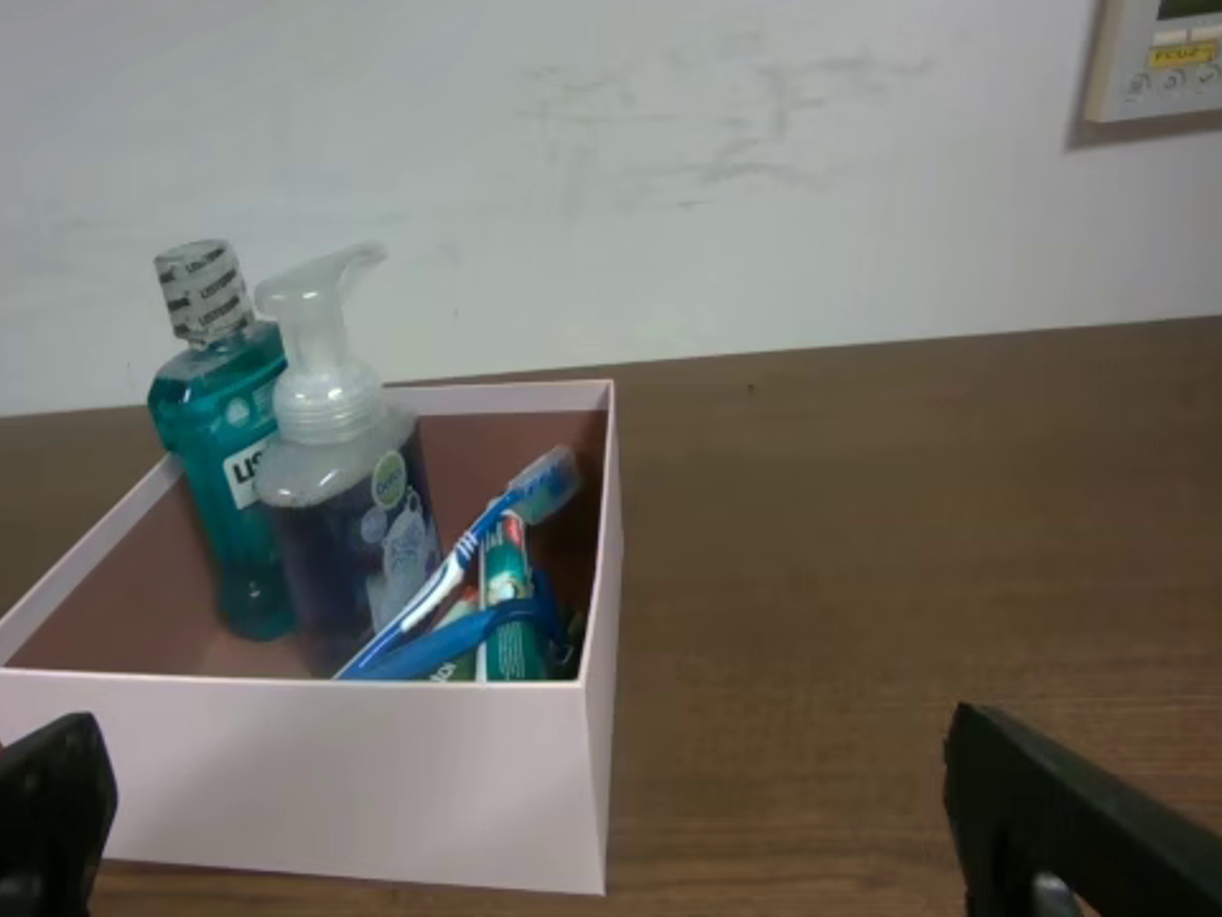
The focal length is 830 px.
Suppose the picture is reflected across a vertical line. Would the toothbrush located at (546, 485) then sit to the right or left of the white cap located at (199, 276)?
left
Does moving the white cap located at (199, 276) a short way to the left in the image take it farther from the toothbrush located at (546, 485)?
yes
